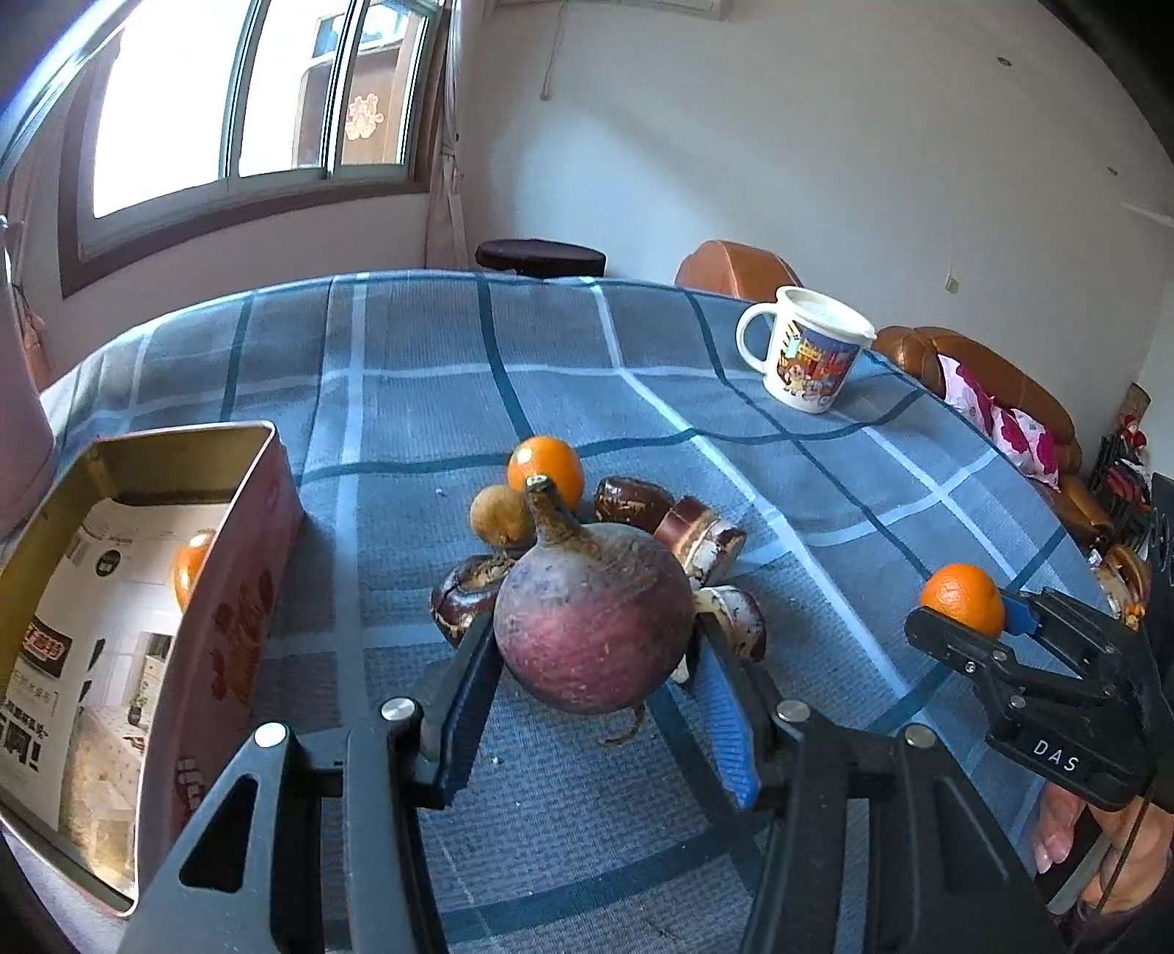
| the beet near 593,617 to the white mug near 817,336 straight line | 0.348 m |
| gripper opening for the beet near 593,617 | 0.043 m |
| farther object (the beet near 593,617 | the white mug) | the white mug |
